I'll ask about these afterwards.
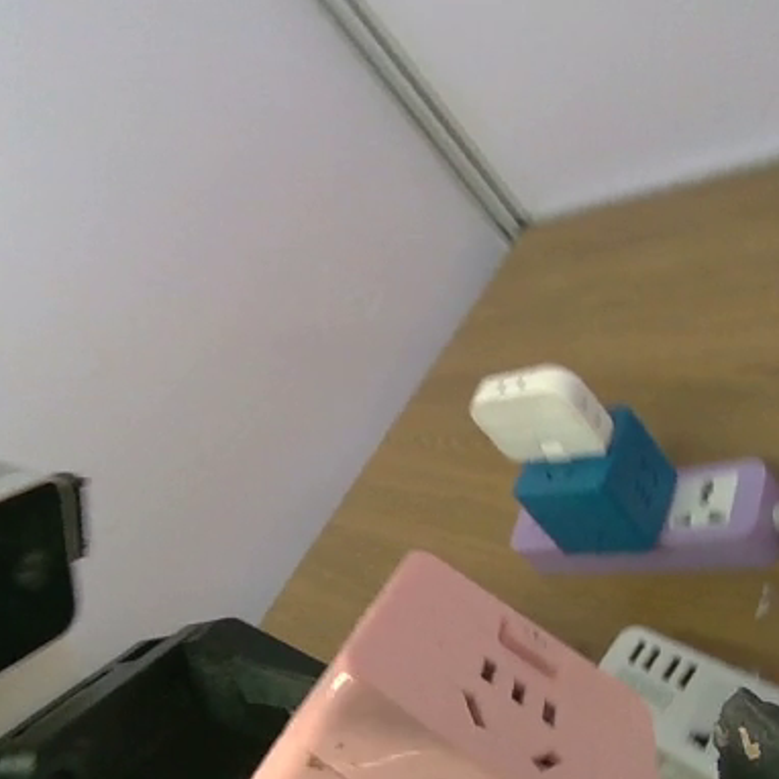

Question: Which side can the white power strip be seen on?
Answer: right

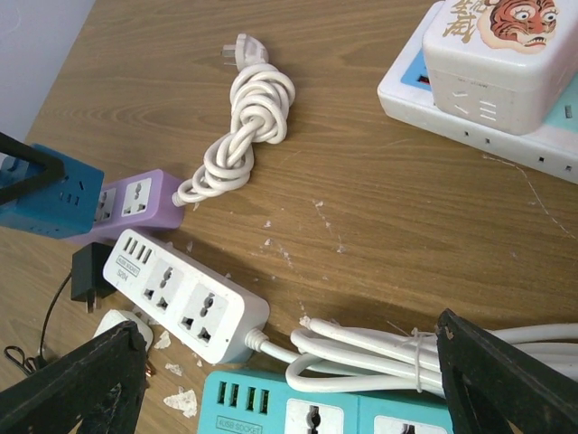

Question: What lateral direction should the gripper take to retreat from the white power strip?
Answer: left

